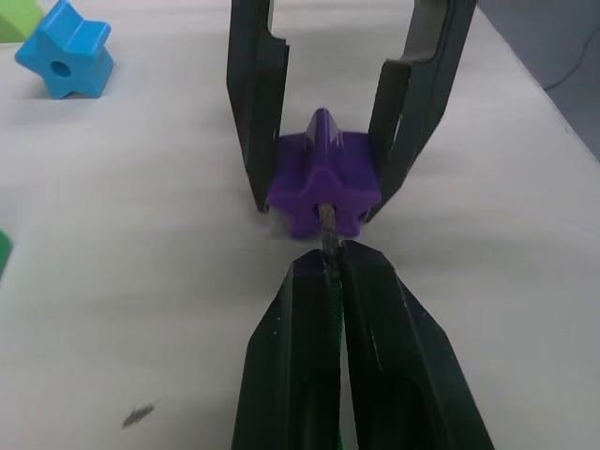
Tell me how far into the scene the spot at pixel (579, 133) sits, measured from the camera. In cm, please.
about 16.0 cm
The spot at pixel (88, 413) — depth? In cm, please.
about 9.1 cm
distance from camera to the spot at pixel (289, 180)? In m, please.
about 0.110 m
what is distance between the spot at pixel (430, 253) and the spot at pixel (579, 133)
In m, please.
about 0.104 m
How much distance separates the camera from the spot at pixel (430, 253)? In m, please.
about 0.117 m
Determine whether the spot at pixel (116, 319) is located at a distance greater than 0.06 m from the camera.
yes
